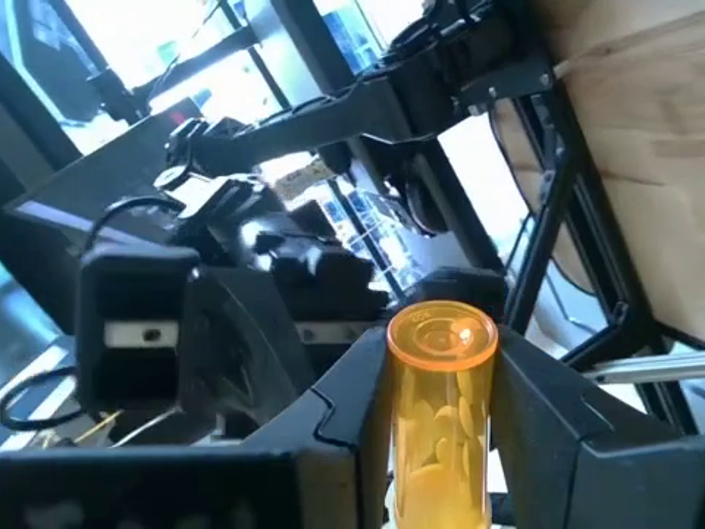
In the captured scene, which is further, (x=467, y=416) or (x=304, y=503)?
(x=467, y=416)

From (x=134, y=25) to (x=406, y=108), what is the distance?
327.9cm

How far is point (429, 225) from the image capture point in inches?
36.98

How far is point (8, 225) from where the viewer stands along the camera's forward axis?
2.930 m

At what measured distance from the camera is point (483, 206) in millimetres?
827

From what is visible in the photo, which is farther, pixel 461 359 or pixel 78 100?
pixel 78 100

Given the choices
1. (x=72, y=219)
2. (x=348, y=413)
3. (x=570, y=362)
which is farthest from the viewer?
(x=72, y=219)

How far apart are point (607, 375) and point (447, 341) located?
0.498m

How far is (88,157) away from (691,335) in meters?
0.830

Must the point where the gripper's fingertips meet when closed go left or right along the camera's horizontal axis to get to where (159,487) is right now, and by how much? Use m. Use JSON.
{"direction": "left", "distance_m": 0.035}

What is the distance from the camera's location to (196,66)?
1.124 meters

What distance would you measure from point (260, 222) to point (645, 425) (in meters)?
0.186

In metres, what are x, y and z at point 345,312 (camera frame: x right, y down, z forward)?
(-0.002, 0.022, 0.218)

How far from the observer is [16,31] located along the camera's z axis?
2.907 meters

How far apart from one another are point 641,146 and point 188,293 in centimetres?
38.9

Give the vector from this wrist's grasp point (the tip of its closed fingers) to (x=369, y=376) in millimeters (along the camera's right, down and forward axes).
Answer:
(-18, 0, -29)

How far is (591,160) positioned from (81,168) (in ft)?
2.334

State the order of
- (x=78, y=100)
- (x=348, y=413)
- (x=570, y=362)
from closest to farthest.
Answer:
(x=348, y=413) → (x=570, y=362) → (x=78, y=100)

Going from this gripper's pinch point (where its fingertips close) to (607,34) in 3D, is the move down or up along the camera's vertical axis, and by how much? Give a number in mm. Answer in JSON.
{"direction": "up", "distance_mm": 199}

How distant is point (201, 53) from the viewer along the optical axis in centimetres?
112.5

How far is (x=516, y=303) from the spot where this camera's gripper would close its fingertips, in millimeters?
417

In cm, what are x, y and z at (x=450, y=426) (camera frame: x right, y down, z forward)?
(1.9, 3.1, 9.0)

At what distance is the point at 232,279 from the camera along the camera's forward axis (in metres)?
0.177

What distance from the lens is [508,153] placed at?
0.620m

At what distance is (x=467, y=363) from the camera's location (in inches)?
3.45

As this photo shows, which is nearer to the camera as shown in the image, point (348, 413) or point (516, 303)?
point (348, 413)

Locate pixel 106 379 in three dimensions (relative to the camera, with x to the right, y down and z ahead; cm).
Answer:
(-9.1, 4.3, 18.4)
